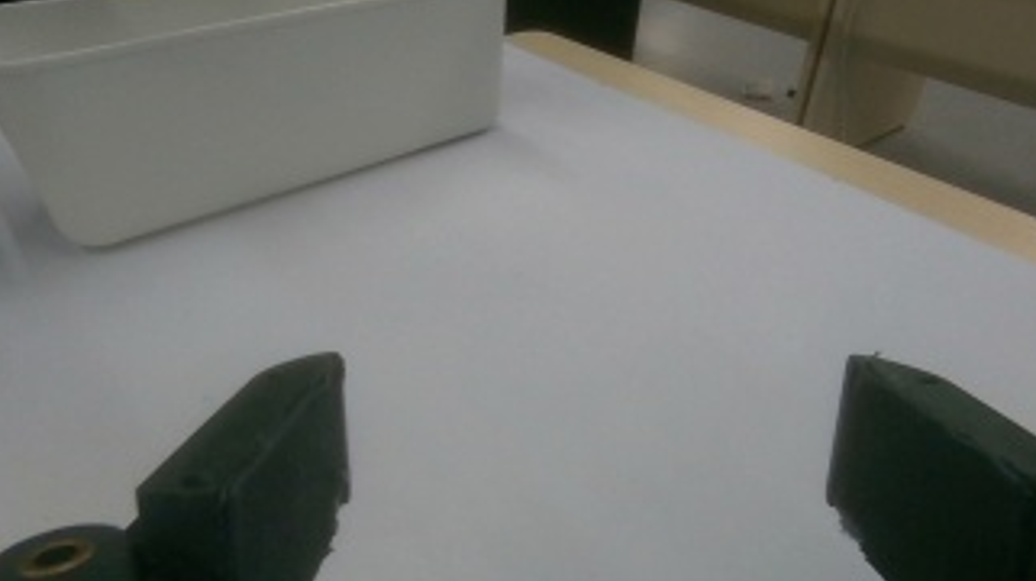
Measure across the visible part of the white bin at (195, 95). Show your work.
Actual size: about 25.4 cm
Opposite edges: (3, 131), (498, 62)
Apparent size = sqrt((498 - 3)^2 + (131 - 62)^2) = 500 px
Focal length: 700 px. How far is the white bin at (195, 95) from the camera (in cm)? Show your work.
Distance from the camera = focal length * actual size / apparent size = 700 * 25.4 / 500 = 35.6 cm
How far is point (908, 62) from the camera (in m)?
1.565
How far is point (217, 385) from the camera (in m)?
0.277
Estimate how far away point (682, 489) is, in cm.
24.0
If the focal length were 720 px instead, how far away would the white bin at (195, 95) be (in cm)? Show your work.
Distance from the camera = focal length * actual size / apparent size = 720 * 25.4 / 500 = 36.6 cm
